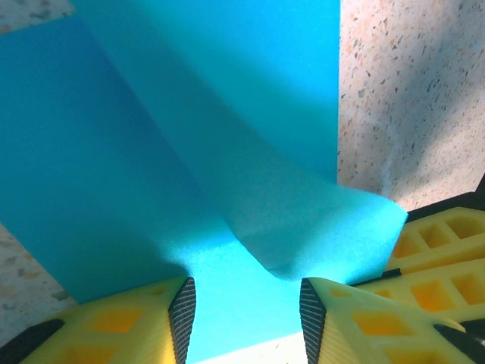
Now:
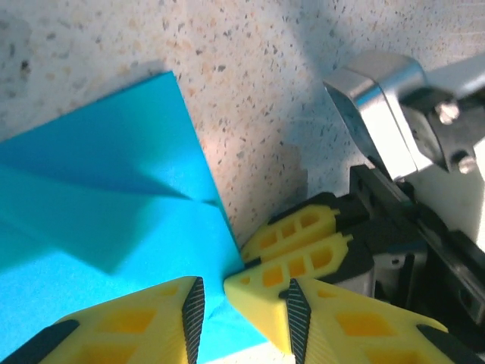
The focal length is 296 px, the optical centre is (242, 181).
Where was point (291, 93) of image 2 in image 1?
[419, 28]
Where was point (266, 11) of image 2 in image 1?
out of view
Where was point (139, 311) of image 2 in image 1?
on the gripper
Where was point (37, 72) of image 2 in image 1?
out of view
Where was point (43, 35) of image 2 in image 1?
out of view
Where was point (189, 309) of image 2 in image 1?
on the gripper
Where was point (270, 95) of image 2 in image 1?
[403, 24]
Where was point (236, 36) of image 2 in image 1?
out of view
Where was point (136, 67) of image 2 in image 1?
out of view
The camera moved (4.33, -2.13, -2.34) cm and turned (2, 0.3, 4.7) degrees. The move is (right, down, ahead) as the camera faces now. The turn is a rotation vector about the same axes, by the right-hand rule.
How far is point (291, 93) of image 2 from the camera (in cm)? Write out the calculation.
Same point in image 1: (419, 28)
Lens distortion: small
Without the rotation = (419, 28) rotated by (-2, -0.3, -4.7) degrees = (401, 28)
Parallax in x = 401 - 291 = 110 px
Pixels from centre = 401 - 242 = 159 px
Depth = (focal length * move right - pixels from centre * move ahead) / parallax = (296 * 4.33 - 159 * (-2.34)) / 110 = (1281.68 - (-372.06)) / 110 = 1653.74 / 110 = 15.0 cm
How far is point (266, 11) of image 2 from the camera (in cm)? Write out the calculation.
Same point in image 1: out of view, so can't triangulate
Estimated depth: about 12.3 cm
